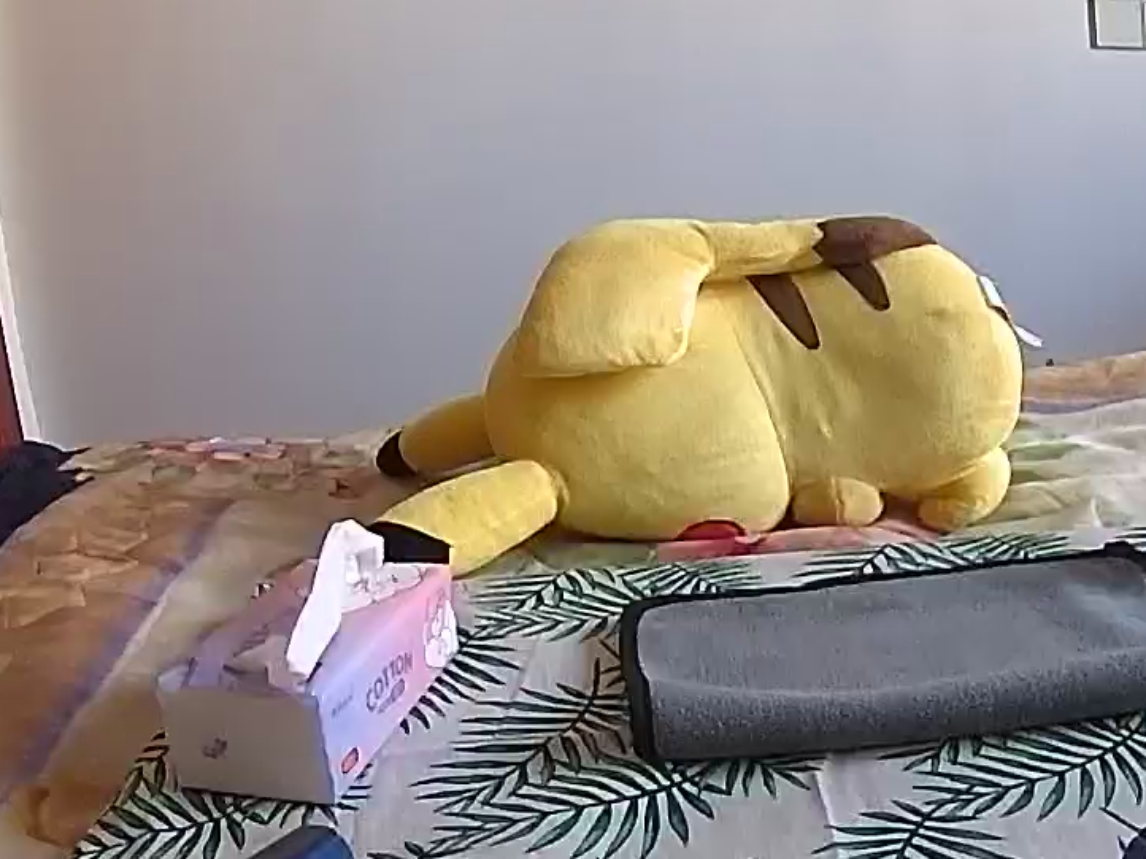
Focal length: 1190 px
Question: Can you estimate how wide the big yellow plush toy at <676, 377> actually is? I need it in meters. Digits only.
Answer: 0.208

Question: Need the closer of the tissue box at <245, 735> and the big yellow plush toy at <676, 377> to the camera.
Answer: tissue box

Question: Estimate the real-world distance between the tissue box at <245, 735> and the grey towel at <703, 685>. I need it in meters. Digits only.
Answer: 0.201

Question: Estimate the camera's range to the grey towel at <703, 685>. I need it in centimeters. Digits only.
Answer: 51.4

